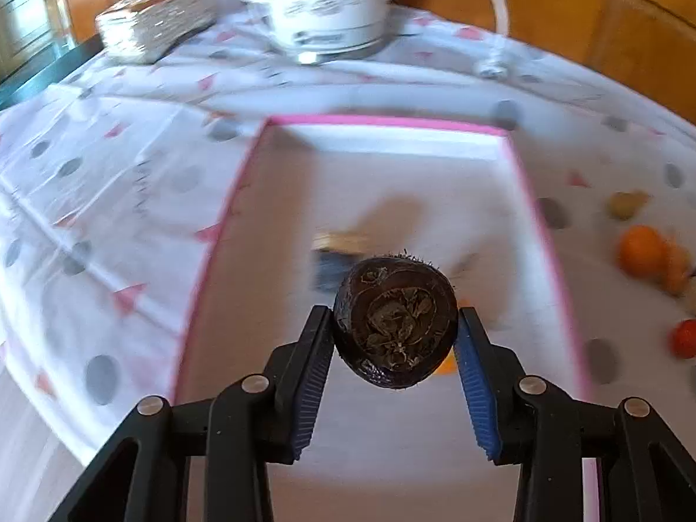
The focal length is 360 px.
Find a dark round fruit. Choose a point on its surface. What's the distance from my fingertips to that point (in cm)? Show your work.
Where the fingertips would meet: at (391, 314), depth ≈ 13.1 cm
Dark round fruit: at (393, 308), depth ≈ 10.5 cm
Ahead = object depth - fingertip depth = 10.5 - 13.1 = -2.6 cm
Right of the fingertips ≈ 0.1 cm
Down from the fingertips ≈ -0.9 cm
Distance = √(ahead² + right² + down²) = √((-2.6)² + 0.1² + (-0.9)²) = 2.8 cm
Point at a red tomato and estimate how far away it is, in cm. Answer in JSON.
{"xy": [686, 340], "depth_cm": 17.8}
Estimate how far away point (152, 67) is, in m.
0.374
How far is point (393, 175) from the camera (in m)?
0.263
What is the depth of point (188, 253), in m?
0.206
